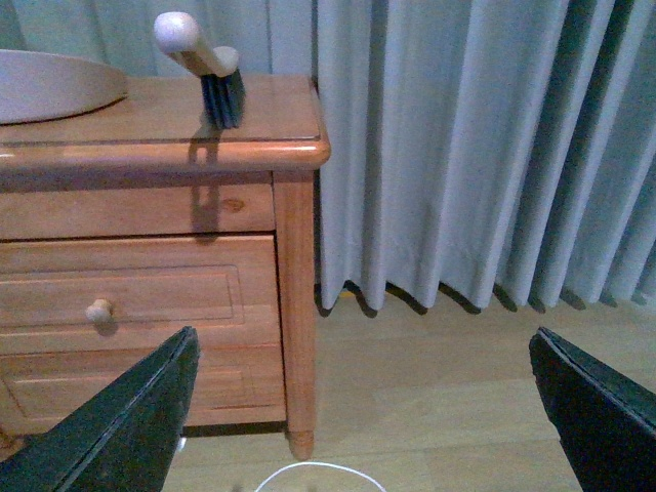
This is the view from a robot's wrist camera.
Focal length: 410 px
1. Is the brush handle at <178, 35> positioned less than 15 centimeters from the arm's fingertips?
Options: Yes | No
No
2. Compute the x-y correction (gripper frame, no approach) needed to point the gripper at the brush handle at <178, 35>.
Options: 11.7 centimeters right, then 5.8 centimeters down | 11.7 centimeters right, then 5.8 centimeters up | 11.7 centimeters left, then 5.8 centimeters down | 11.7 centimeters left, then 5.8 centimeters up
11.7 centimeters left, then 5.8 centimeters up
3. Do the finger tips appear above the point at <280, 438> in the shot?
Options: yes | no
yes
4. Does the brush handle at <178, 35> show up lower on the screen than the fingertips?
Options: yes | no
no
